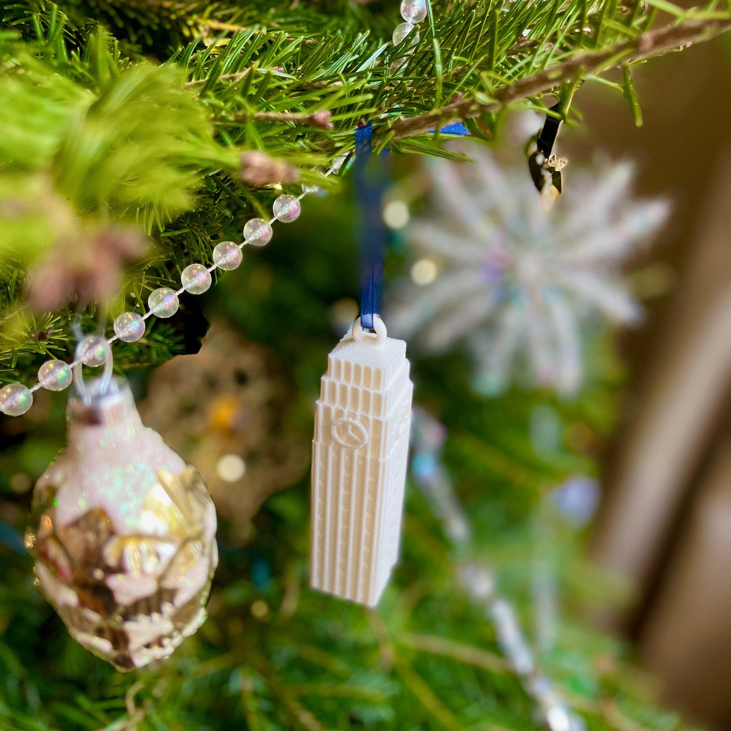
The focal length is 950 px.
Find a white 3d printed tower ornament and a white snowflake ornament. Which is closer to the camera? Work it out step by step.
White 3d printed tower ornament: at (360, 464), depth ≈ 22.4 cm
White snowflake ornament: at (522, 265), depth ≈ 38.4 cm
Depths: 22.4 < 38.4
Answer: white 3d printed tower ornament
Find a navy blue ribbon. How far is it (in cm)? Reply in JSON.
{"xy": [373, 216], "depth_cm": 21.5}
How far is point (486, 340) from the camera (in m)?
0.397
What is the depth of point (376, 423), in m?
0.219
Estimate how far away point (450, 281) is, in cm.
38.9
